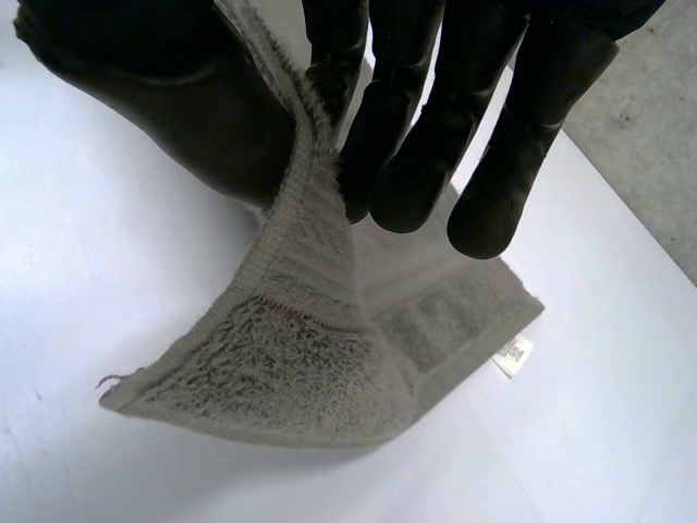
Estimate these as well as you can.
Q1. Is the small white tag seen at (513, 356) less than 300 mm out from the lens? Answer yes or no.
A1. No

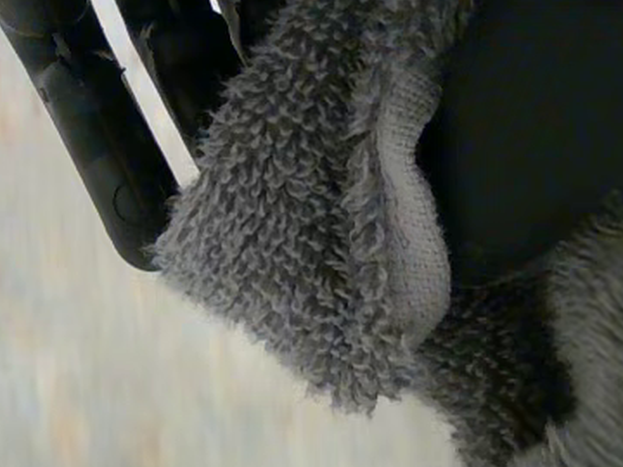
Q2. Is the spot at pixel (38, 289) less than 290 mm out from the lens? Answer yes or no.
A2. No

